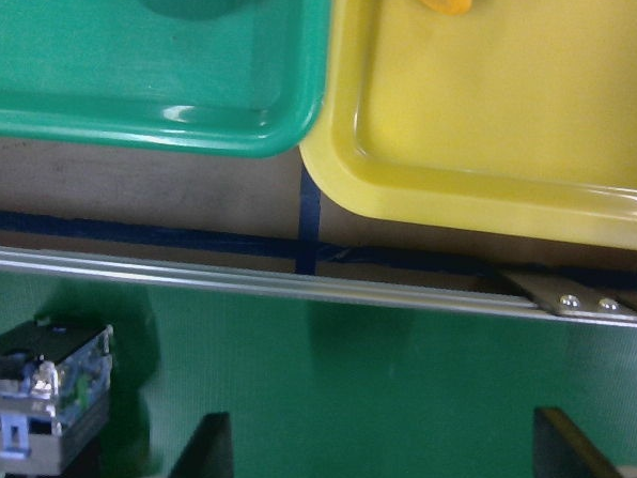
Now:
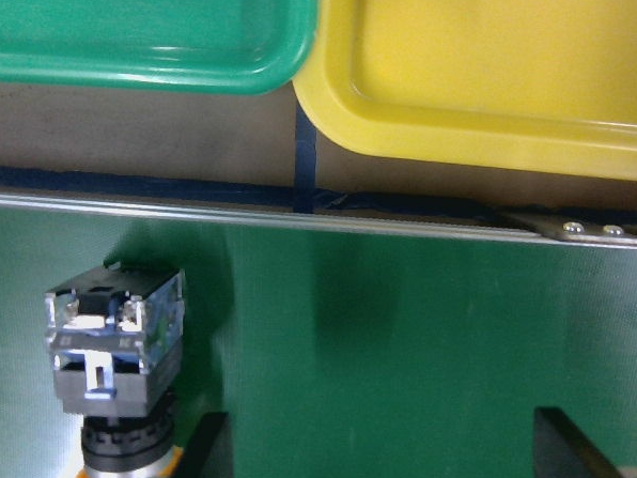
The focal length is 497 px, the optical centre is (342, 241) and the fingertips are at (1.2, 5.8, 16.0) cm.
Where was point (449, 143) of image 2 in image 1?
[451, 209]
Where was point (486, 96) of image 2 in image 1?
[489, 159]
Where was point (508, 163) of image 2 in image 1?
[509, 229]
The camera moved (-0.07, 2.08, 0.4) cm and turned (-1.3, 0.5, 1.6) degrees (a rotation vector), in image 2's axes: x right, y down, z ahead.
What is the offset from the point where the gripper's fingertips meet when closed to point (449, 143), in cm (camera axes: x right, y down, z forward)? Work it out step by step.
Match in image 1: (451, 209)
Lens distortion: small
Corrected for the turn = (451, 209) rotated by (1.3, -0.5, -1.6) degrees = (446, 195)
Disparity in y = 195 - 143 = 52 px
Pixels from centre = 195 - 241 = -46 px
Depth = (focal length · move down - pixels from centre · move ahead) / disparity = (497 · 2.08 - (-46) · 0.4) / 52 = (1033.76 - (-18.4)) / 52 = 1052.16 / 52 = 20.2 cm
Right of the camera = (x - centre x) · depth / focal length = (449 - 342) · 20.2 / 497 = 4.3 cm
Down from the camera = (y - centre y) · depth / focal length = (143 - 241) · 20.2 / 497 = -4.0 cm
Offset = (right, down, depth) - fingertips = (4.3, -4.0, 20.2) - (1.2, 5.8, 16.0) = (3.1, -9.8, 4.2) cm
Between the fingers? no
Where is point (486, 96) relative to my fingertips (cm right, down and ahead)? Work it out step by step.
Match in image 1: (489, 159)
Lens distortion: small
Corrected for the turn = (489, 159) rotated by (1.3, -0.5, -1.6) degrees = (482, 144)
Disparity in y = 144 - 96 = 48 px
Pixels from centre = 144 - 241 = -97 px
Depth = (focal length · move down - pixels from centre · move ahead) / disparity = (497 · 2.08 - (-97) · 0.4) / 48 = (1033.76 - (-38.8)) / 48 = 1072.56 / 48 = 22.3 cm
Right of the camera = (x - centre x) · depth / focal length = (486 - 342) · 22.3 / 497 = 6.5 cm
Down from the camera = (y - centre y) · depth / focal length = (96 - 241) · 22.3 / 497 = -6.5 cm
Offset = (right, down, depth) - fingertips = (6.5, -6.5, 22.3) - (1.2, 5.8, 16.0) = (5.3, -12.3, 6.3) cm
Between the fingers? no
